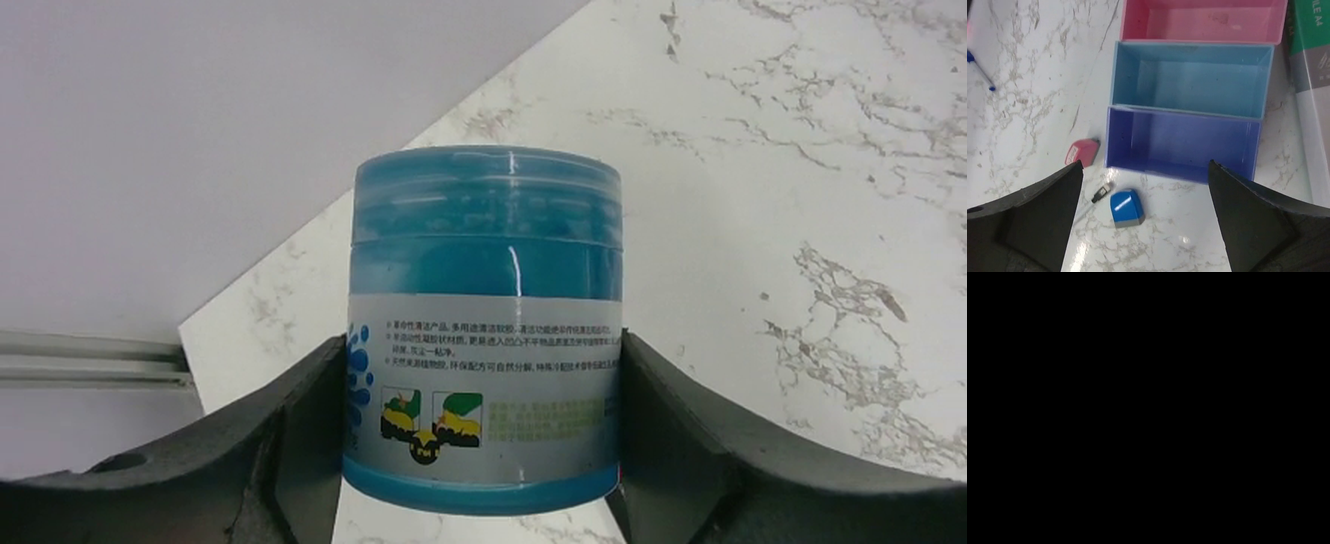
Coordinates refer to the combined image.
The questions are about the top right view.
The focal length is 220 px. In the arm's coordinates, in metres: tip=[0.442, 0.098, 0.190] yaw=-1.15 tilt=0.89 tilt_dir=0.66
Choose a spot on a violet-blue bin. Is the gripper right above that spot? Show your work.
Violet-blue bin: pixel (1182, 139)
Spot straight below the gripper: (1180, 150)
Gap right in the picture ≈ 0.002 m
Gap up in the picture ≈ 0.015 m
Picture right, in the arm's axes = (cos(yaw), sin(yaw)) = (cos(-1.15), sin(-1.15)) = (0.408, -0.913)
Picture up, in the arm's axes = (-sin(yaw), cos(yaw)) = (0.913, 0.408)
Move = gap right * picture right + gap up * picture up = 0.002 * (0.408, -0.913) + 0.015 * (0.913, 0.408) = (0.015, 0.004) m
Target = tip + move = (0.442, 0.098) + (0.015, 0.004) = (0.457, 0.102) m
Length of the move = sqrt(0.015^2 + 0.004^2) = 0.016 m
Lined up (within 0.02 m)? 0.016 < 0.02, so yes
